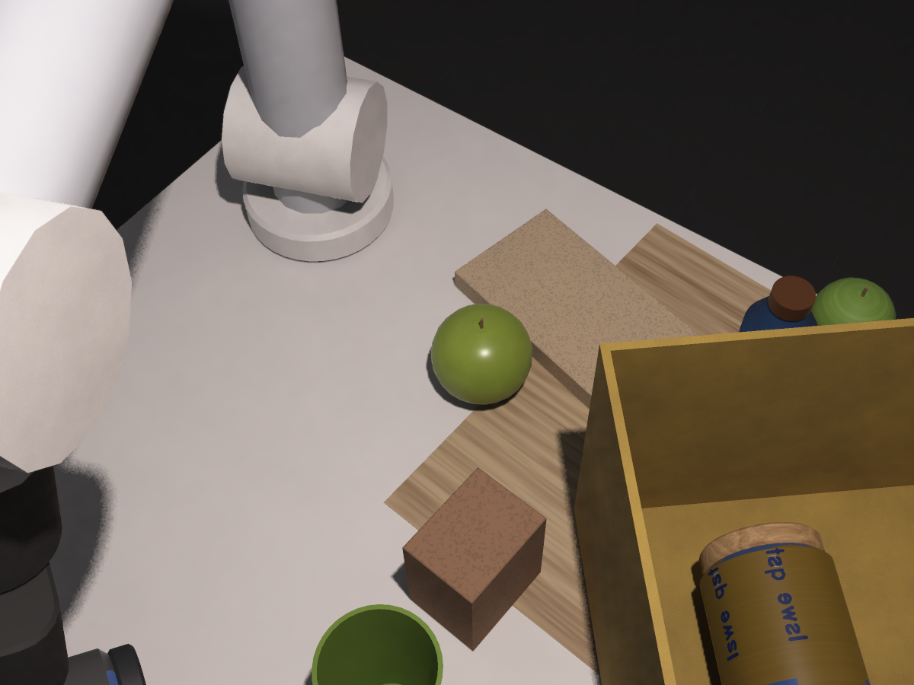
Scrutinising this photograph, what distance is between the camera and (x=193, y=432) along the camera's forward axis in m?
0.86

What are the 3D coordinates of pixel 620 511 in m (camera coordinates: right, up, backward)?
(0.091, -0.094, -0.607)

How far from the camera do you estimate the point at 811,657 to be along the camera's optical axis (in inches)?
25.77

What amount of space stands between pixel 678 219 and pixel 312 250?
1.24 m

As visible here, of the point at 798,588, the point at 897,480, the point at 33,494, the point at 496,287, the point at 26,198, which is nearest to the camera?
the point at 26,198

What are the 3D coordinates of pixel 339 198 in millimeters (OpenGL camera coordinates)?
(-98, 120, -903)

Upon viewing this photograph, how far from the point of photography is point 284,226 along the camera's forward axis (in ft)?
3.05

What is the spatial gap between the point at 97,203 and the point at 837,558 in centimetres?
168.2

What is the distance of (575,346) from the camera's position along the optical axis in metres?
0.87

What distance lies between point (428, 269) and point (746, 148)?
1373 millimetres

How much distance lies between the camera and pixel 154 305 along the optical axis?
929mm

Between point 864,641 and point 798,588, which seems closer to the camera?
point 798,588

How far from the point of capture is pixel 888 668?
29.07 inches

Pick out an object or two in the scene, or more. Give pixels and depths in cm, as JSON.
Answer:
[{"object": "box", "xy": [565, 298], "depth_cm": 89.8}]

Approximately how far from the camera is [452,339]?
2.693ft

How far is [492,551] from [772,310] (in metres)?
0.26

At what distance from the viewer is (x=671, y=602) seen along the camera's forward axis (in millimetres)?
768

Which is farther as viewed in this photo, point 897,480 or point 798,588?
point 897,480
